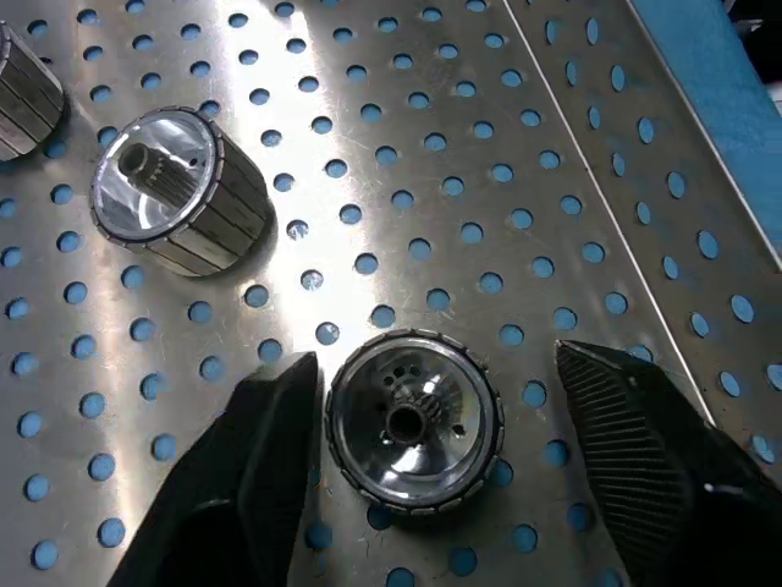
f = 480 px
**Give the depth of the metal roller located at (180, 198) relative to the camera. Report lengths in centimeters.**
10.7 centimeters

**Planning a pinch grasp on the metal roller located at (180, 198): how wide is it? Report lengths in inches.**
1.6 inches

